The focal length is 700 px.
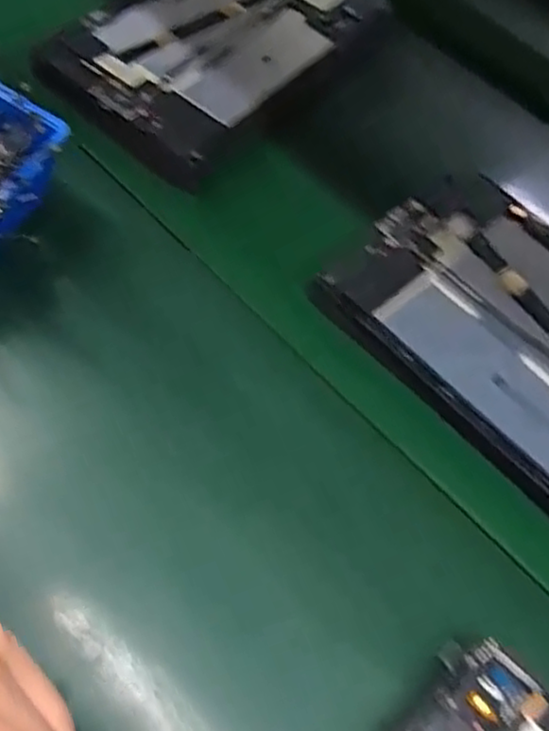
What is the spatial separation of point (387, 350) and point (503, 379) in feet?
0.217

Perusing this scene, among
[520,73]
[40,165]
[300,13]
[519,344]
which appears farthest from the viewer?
[520,73]

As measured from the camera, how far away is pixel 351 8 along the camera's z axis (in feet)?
1.872

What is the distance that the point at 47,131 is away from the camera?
397 mm

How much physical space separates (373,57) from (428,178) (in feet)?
0.467

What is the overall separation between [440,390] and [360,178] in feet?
0.920

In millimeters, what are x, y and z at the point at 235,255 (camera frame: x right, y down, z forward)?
(-28, -74, 478)

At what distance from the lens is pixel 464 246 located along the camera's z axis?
46.7 centimetres

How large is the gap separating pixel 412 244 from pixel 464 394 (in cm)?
10.3

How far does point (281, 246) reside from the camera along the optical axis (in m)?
0.485

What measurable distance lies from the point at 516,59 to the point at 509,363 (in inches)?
12.69

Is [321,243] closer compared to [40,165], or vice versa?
[40,165]

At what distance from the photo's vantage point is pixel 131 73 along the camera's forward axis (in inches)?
19.39

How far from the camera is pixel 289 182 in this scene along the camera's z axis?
498 mm

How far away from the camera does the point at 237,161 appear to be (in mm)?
489

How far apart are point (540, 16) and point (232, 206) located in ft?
1.572

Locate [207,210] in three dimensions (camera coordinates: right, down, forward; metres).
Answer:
(-0.047, -0.105, 0.476)

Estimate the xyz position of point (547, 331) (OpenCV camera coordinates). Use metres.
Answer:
(0.159, -0.020, 0.448)

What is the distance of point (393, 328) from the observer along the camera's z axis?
1.393 feet

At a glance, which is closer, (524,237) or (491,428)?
(491,428)

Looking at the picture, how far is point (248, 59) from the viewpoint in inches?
20.48

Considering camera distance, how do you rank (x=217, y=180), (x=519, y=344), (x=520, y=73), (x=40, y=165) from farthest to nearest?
(x=520, y=73)
(x=217, y=180)
(x=519, y=344)
(x=40, y=165)

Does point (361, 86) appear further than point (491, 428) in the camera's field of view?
Yes
